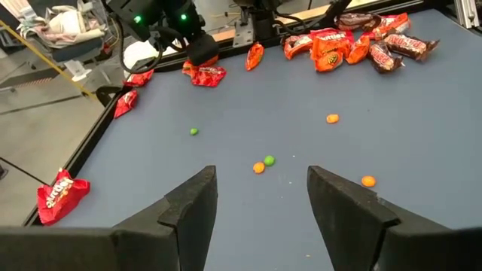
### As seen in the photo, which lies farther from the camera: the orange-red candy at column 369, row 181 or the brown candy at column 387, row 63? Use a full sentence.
As for the orange-red candy at column 369, row 181 and the brown candy at column 387, row 63, the farther away is the brown candy.

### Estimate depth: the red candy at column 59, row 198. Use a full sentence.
The red candy at column 59, row 198 sits 0.368m from the camera.

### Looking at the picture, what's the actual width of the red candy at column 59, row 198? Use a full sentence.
The span of the red candy at column 59, row 198 from edge to edge is 0.047m.

